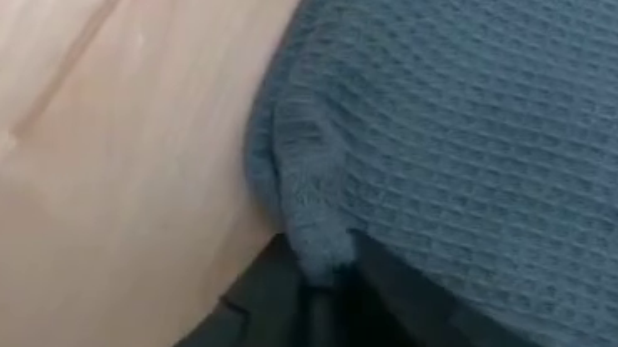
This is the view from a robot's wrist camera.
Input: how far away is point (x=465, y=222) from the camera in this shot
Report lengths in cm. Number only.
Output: 11.6
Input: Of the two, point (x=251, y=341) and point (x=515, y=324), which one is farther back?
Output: point (x=515, y=324)
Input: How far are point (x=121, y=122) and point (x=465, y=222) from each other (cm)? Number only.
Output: 7.4
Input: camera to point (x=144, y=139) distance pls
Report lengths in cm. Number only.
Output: 11.0
